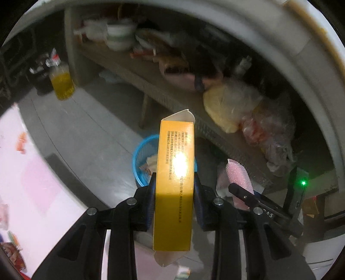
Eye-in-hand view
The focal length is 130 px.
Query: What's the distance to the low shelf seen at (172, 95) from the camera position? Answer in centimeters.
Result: 45.3 cm
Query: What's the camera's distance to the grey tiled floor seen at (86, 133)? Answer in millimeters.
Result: 624 mm
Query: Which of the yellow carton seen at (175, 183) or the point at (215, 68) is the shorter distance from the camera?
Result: the yellow carton seen at (175, 183)
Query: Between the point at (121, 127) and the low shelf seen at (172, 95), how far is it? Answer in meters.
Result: 0.396 m
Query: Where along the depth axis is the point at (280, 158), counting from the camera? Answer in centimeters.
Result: 40.3 cm
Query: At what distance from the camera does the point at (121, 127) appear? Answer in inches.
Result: 27.9 in
